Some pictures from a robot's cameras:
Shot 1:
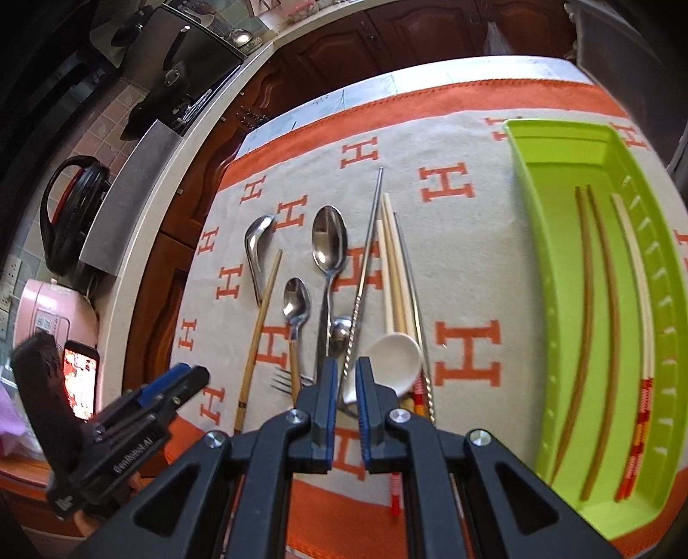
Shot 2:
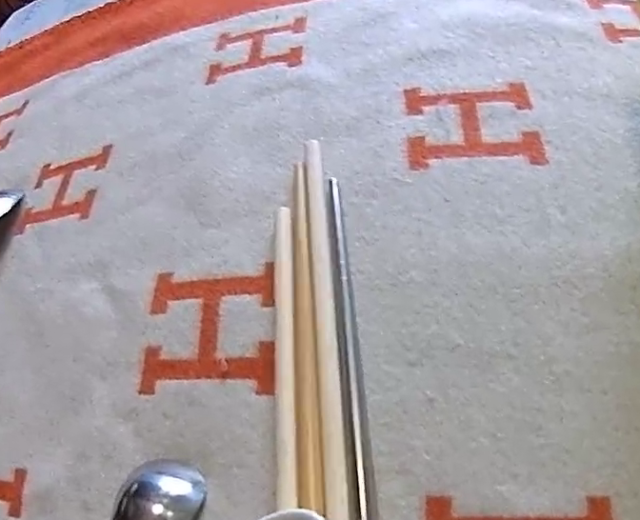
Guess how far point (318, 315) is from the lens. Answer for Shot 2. 6.4 inches
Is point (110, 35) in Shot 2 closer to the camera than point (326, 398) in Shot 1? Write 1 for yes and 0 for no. 0
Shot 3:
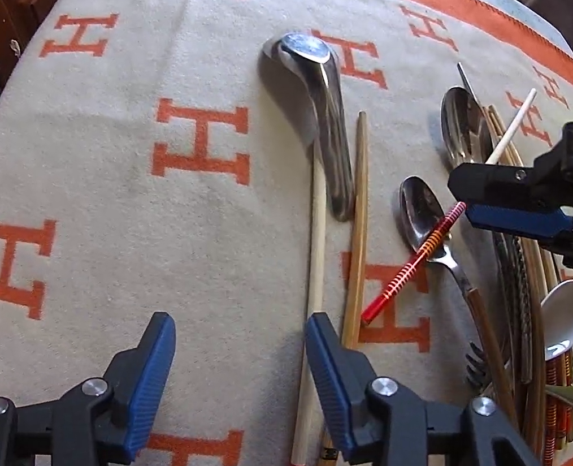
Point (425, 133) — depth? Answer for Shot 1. 9.4 inches
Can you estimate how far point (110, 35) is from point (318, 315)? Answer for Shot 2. 10.5 inches
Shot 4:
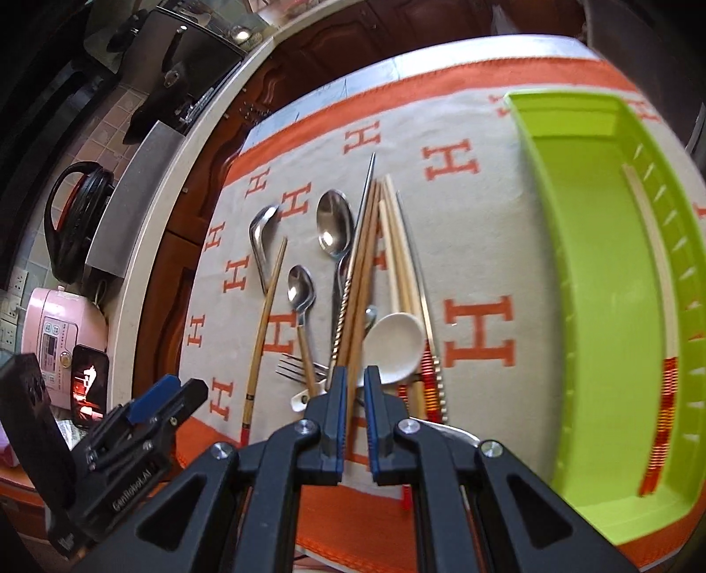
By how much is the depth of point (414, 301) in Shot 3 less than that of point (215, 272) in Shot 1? 7.0 inches
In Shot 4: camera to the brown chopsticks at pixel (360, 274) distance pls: 8.0 inches
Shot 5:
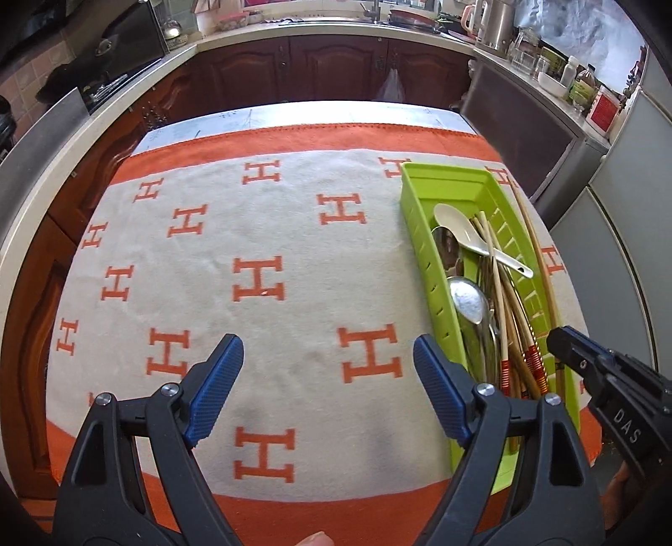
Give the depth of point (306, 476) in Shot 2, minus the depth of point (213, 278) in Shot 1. -7.6 inches
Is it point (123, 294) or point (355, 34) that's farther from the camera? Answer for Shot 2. Point (355, 34)
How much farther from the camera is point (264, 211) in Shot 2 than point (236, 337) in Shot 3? 2.6 inches
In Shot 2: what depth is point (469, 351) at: 5.9 inches
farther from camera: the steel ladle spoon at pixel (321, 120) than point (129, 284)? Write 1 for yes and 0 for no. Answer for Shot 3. 1
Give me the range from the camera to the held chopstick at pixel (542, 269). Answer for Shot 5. 7.0 inches
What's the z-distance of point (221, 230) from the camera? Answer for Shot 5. 10.0 inches
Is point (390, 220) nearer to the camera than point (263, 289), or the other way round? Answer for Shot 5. Point (263, 289)
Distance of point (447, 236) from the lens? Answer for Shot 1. 7.7 inches
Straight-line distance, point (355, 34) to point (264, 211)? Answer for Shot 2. 4.1 inches
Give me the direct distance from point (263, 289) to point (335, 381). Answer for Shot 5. 3.9 inches
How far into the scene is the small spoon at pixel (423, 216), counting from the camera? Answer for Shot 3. 6.5 inches
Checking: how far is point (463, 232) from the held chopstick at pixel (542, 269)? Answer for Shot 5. 3.6 inches
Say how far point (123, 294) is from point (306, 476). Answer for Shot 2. 3.9 inches
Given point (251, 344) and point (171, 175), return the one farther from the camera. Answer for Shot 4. Point (171, 175)
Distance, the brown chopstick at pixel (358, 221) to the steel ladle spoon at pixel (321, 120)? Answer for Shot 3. 2.0 inches
